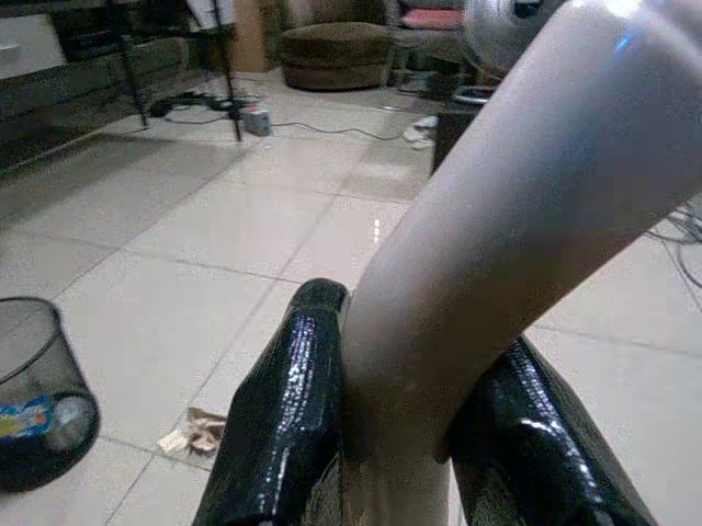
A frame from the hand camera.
is point column 309, row 329 further away than 4 centimeters from cam
Yep
Can you tell how far point column 421, row 412 is from the camera? (in centimeters)
~7 centimeters
At what distance from the camera does point column 386, row 302 appear? (in centimeters)
~6 centimeters
What distance separates point column 398, row 390 from the camera? (in centimeters)
~6 centimeters
Along the viewing direction, how far away is point column 461, row 376? (in centimeters)
~6 centimeters
Say which is nearer to the lens: point column 476, row 20 or point column 449, row 422.
Point column 449, row 422
If I drew a straight line from point column 421, row 412 to point column 309, row 329, how long would it be? (in centimeters)
~2 centimeters
Report the point-to-point distance between point column 386, row 302 and point column 476, row 20. (in centimeters)
~152 centimeters
